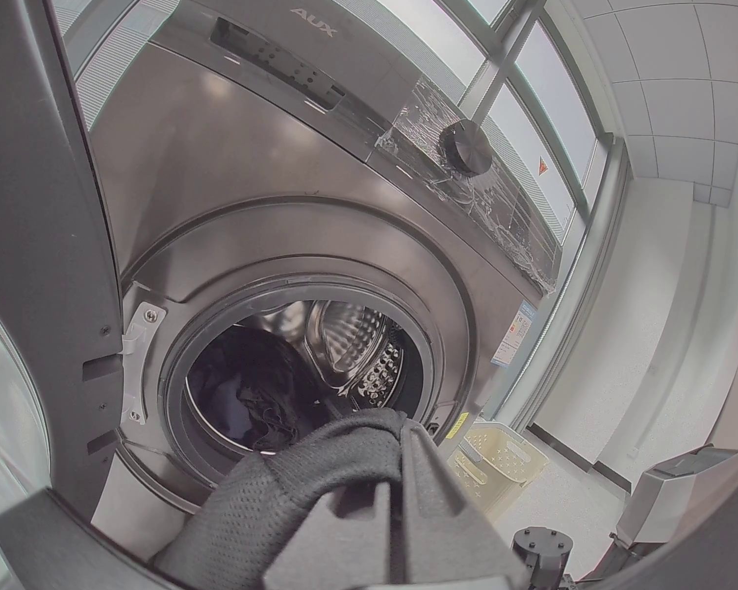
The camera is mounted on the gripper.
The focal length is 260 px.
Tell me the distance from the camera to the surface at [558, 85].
47 in
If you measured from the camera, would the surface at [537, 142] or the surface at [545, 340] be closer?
the surface at [537, 142]
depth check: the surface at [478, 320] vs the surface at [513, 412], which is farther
the surface at [513, 412]
